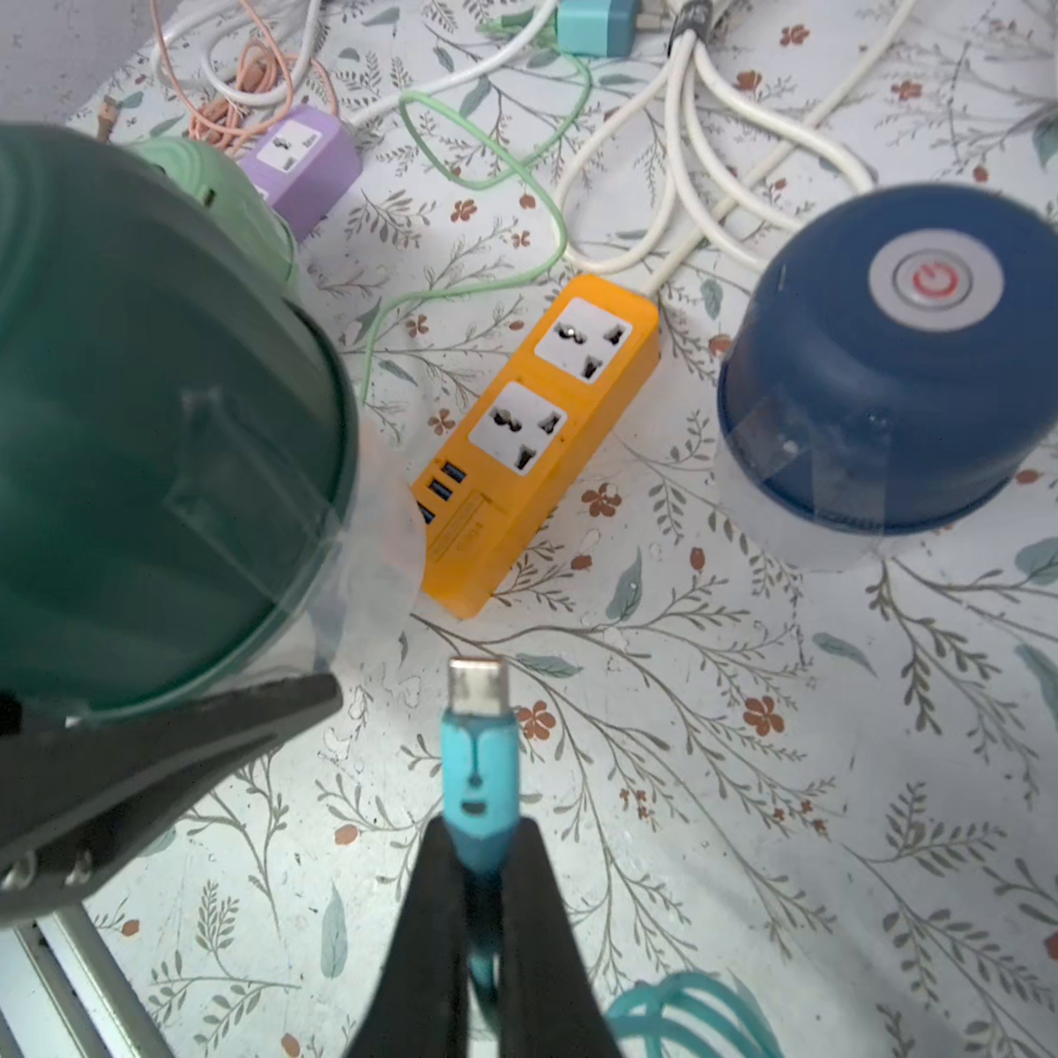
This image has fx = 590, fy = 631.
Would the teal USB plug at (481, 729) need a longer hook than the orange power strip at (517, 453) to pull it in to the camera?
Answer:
No.
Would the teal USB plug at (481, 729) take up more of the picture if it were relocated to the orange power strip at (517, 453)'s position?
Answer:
No.
